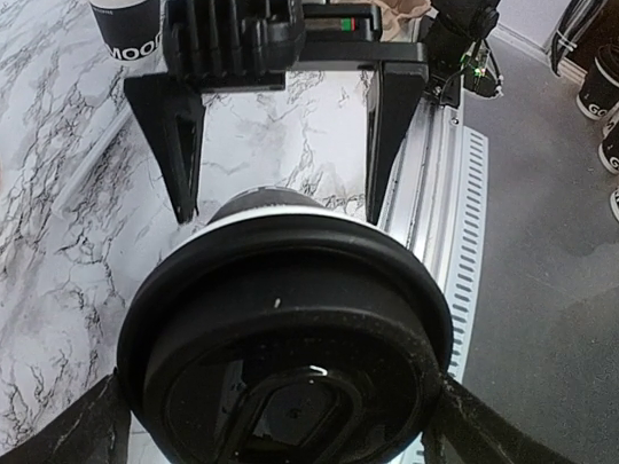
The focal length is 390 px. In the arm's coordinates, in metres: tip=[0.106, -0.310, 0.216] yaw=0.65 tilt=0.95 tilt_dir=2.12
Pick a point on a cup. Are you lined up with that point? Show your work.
Cup: pixel (130, 17)
Where the gripper would land, going straight down: (274, 398)
Offset right in the picture ≈ -0.128 m
Offset up in the picture ≈ 0.339 m
Picture right, in the arm's axes = (cos(yaw), sin(yaw)) = (cos(0.65), sin(0.65)) = (0.796, 0.605)
Picture up, in the arm's axes = (-sin(yaw), cos(yaw)) = (-0.605, 0.796)
Move = offset right * picture right + offset up * picture up = -0.128 * (0.796, 0.605) + 0.339 * (-0.605, 0.796) = (-0.307, 0.192) m
Goal = tip + move = (0.106, -0.310) + (-0.307, 0.192) = (-0.201, -0.118) m
Distance to move = sqrt((-0.307)^2 + 0.192^2) = 0.362 m
Lined up (within 0.02 m)? 0.362 >= 0.02, so no
